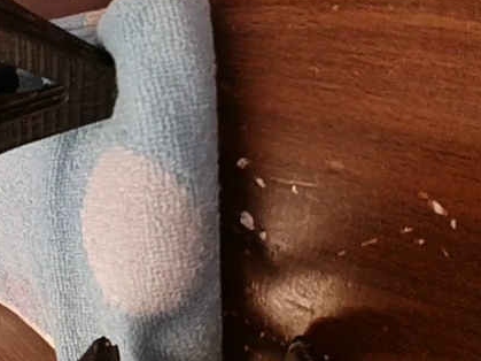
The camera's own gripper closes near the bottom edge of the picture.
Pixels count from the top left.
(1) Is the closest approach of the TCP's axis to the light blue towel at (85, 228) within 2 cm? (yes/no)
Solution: No
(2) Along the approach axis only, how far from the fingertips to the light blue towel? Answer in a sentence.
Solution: That'd be 3.4 cm.
